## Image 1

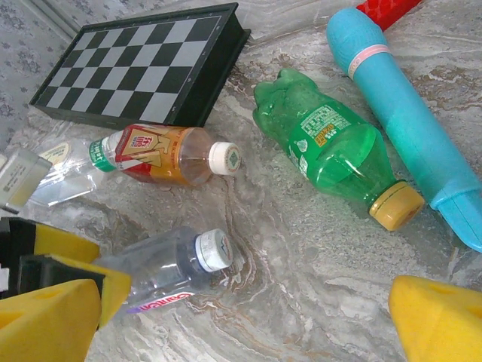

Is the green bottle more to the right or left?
right
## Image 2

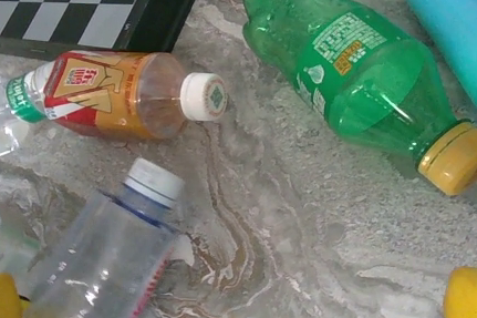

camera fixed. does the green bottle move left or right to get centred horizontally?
left
